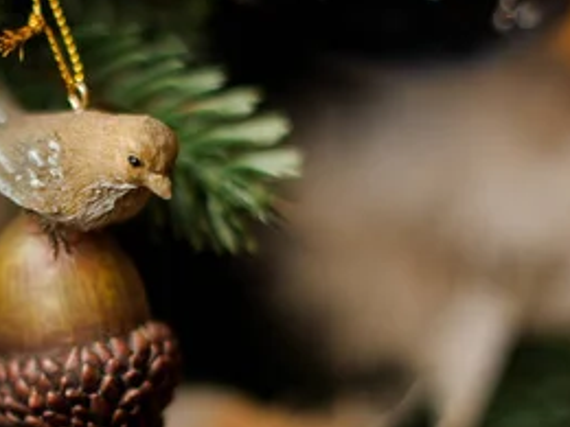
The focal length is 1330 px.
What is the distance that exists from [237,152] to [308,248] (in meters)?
0.26

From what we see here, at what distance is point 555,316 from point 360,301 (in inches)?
3.8

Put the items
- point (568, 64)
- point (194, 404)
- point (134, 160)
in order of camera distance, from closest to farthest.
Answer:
1. point (134, 160)
2. point (194, 404)
3. point (568, 64)

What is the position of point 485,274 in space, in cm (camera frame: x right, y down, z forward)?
(10, 3, 65)

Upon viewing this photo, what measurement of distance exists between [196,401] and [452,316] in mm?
146

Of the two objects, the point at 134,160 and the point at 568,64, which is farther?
the point at 568,64

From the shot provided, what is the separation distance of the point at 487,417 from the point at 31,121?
32 cm

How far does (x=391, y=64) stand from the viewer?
643 millimetres

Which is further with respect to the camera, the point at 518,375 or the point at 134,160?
the point at 518,375

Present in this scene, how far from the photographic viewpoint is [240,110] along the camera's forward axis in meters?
0.38

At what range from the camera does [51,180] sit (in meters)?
0.32

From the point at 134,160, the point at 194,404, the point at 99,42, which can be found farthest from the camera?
the point at 194,404

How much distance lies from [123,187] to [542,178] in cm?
39

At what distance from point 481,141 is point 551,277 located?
74 millimetres

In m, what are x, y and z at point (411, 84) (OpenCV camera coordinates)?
(0.06, -0.06, 0.66)

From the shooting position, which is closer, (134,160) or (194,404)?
(134,160)

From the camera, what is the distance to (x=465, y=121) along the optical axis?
2.19ft

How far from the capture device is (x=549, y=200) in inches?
26.1

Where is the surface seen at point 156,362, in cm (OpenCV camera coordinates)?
(-3, 4, 34)

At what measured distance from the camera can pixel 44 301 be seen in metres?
0.33

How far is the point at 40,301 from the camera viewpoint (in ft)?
1.10

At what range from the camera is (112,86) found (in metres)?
0.39

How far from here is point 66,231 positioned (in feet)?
1.11
